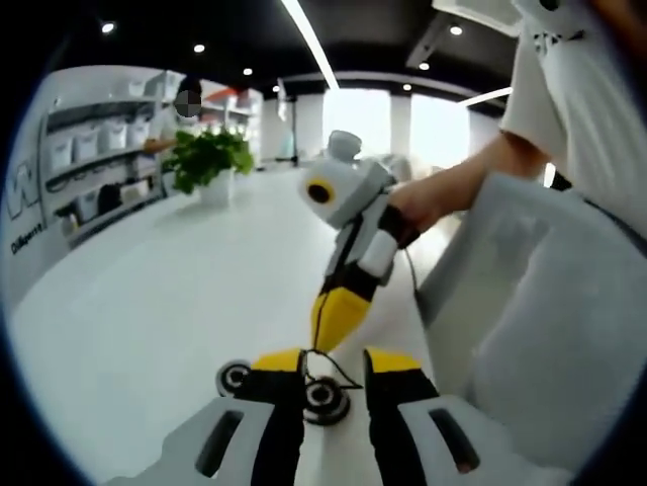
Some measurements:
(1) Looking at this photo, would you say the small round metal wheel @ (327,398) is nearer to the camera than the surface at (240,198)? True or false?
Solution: true
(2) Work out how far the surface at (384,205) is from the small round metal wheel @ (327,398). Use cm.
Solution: 15.9 cm
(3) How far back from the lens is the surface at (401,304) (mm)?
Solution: 253 mm
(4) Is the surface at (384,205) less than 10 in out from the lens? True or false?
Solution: true
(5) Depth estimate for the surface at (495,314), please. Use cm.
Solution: 15.4 cm
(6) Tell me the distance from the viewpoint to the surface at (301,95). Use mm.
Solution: 4389 mm
